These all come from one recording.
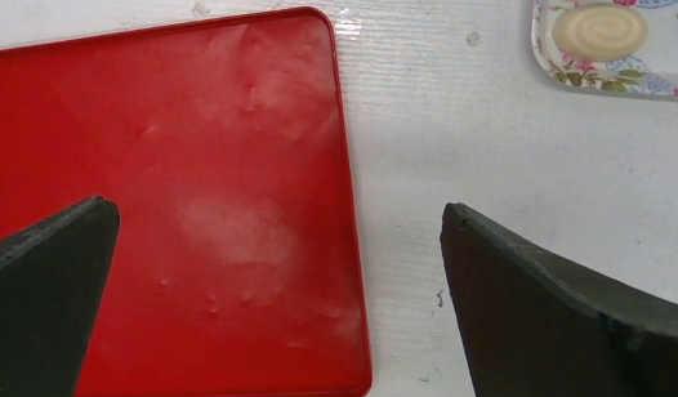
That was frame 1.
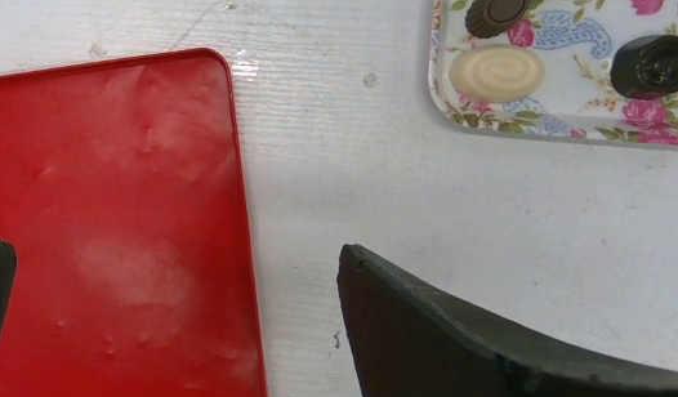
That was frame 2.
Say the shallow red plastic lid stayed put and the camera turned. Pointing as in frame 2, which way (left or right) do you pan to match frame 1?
left
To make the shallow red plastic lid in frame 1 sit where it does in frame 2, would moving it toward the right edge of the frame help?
no
